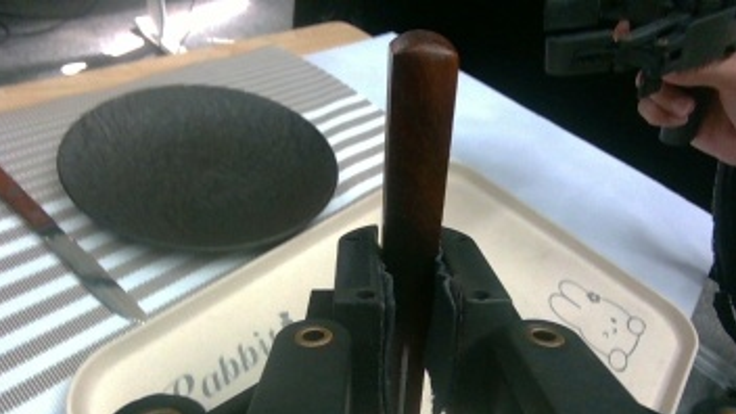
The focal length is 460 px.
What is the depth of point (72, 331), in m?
0.262
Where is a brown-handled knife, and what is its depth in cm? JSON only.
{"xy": [44, 222], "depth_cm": 30.2}
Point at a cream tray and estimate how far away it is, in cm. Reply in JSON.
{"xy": [553, 260], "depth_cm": 39.6}
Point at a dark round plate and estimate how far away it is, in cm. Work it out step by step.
Pixel: (199, 170)
Edges: (57, 169), (337, 169)
Span in the image = 337 - 57 = 280 px
Physical span ~ 20.5 cm
Distance from the camera = focal length * physical span / span in the image = 460 * 20.5 / 280 = 33.7 cm
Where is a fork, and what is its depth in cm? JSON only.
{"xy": [419, 136], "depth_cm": 8.1}
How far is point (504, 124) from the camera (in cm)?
55.6
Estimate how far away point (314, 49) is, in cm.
62.8
